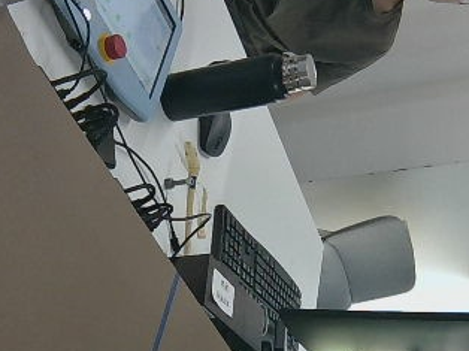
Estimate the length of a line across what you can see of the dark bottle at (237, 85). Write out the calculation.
Real span ≈ 6.7 cm
Edge pixels: (233, 61), (242, 108)
Apparent span = √((242 - 233)² + (108 - 61)²) = 48 px
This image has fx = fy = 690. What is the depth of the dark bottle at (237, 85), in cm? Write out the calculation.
Distance = focal length × real span / apparent span = 690 × 6.7 / 48 = 96.3 cm
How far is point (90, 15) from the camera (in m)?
0.814
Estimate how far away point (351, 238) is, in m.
2.364
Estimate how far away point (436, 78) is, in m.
2.480
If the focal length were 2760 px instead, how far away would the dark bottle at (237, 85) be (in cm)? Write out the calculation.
Distance = focal length × real span / apparent span = 2760 × 6.7 / 48 = 385.2 cm
